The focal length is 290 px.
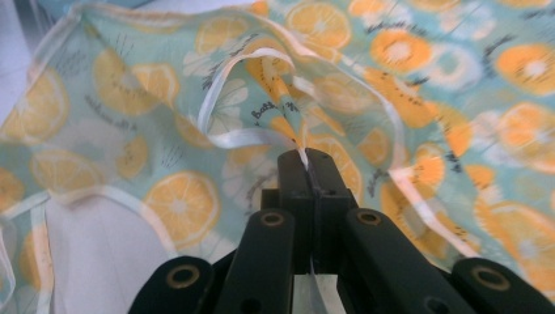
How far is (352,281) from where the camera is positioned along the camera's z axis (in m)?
0.070

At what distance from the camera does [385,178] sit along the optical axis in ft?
0.586

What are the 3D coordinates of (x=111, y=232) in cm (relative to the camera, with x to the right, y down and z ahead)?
(-10.6, 4.9, 18.1)

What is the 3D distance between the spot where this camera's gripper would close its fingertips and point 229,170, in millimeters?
87

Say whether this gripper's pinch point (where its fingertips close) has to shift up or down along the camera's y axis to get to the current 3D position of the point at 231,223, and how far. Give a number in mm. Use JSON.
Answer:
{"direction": "down", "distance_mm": 35}

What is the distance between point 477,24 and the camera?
9.02 inches

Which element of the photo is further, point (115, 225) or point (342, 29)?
point (342, 29)

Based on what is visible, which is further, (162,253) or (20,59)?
(20,59)

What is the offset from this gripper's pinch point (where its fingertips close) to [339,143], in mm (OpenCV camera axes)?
(31, -15, 70)

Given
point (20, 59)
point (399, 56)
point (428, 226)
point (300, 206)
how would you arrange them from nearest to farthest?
point (300, 206), point (428, 226), point (399, 56), point (20, 59)

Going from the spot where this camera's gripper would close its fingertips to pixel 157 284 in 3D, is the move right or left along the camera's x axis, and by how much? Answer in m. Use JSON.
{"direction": "left", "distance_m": 0.032}

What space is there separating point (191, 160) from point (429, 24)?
22.0 centimetres

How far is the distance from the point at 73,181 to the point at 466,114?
0.272 m

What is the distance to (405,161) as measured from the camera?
0.595 ft

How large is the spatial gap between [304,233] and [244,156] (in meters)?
0.111

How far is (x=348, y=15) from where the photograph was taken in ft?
0.800

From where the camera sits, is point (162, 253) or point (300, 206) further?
point (162, 253)

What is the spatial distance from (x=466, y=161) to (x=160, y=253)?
0.666 ft

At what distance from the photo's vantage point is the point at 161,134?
19.6 cm

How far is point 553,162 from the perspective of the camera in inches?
7.08

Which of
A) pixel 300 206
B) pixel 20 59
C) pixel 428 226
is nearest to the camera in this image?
pixel 300 206

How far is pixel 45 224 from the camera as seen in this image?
18.8 centimetres

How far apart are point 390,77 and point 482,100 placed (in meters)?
0.065

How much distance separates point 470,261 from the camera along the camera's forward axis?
0.059 m

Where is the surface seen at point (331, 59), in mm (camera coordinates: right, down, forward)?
(43, -77, 224)

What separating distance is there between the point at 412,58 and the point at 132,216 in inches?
9.23

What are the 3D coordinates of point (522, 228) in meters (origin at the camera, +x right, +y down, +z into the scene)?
(0.142, 0.042, 0.163)
